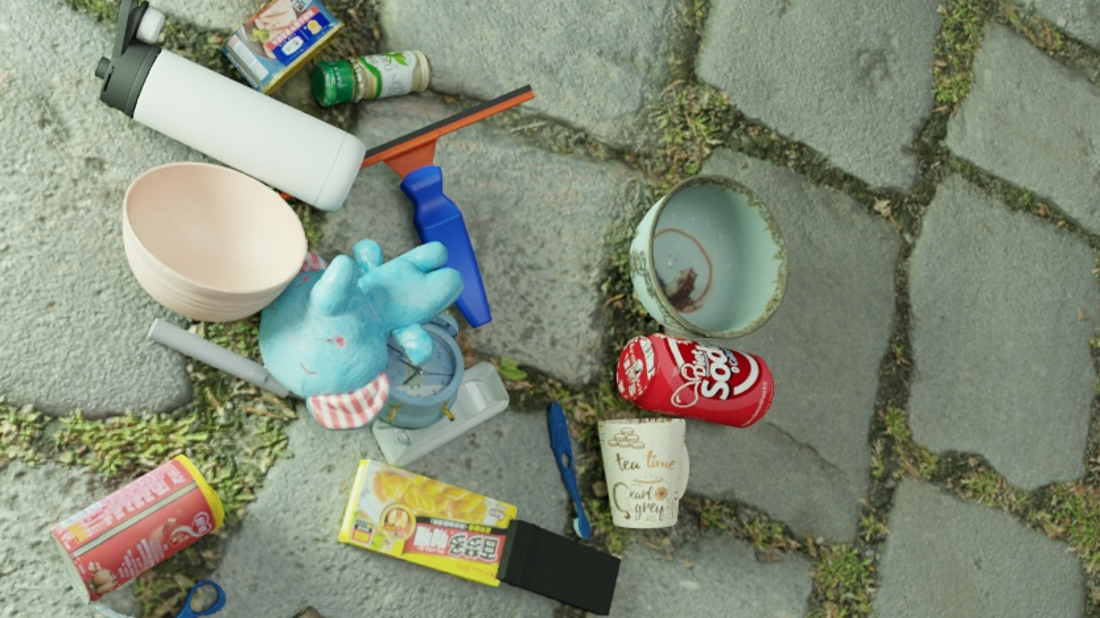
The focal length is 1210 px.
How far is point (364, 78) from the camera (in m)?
1.085
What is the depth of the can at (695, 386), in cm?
117.7
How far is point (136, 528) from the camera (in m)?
0.925
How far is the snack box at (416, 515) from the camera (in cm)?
107.6
